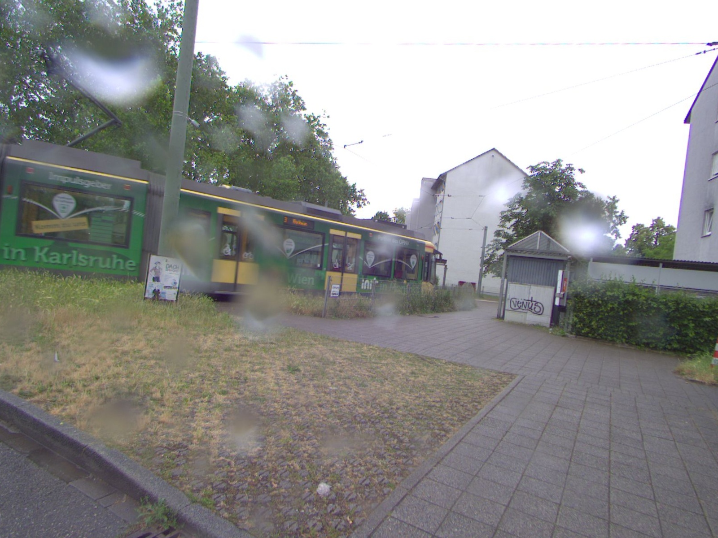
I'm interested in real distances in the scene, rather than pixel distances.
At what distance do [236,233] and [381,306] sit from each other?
16.6ft

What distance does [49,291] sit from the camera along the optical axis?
788cm

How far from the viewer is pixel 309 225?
49.4 ft

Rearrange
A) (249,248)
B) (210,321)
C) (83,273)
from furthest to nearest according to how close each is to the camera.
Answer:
(249,248) > (83,273) > (210,321)

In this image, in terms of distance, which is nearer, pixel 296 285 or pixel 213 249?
pixel 213 249

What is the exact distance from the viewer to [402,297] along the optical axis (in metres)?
15.9

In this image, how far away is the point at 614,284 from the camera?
12.3 metres

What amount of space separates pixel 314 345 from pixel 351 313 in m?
5.15

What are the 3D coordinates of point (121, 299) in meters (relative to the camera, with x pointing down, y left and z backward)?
(0.58, 4.63, -8.63)

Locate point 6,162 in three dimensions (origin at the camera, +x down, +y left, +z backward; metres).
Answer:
(-2.33, 8.03, -10.16)

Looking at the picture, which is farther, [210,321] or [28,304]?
[210,321]

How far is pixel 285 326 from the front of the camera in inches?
372

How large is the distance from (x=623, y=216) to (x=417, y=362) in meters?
70.2

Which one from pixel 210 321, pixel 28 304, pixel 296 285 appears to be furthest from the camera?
pixel 296 285

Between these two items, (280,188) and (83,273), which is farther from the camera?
(280,188)

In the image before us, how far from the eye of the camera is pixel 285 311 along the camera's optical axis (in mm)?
12451

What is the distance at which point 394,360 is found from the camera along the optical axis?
732 cm

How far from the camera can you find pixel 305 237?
15.1 metres

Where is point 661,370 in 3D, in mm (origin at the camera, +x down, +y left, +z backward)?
(1959, -6054, -8810)

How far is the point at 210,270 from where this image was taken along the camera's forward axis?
12.7 metres

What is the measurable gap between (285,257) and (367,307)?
3119mm

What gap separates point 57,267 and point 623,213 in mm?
73021

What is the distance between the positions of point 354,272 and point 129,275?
767 cm
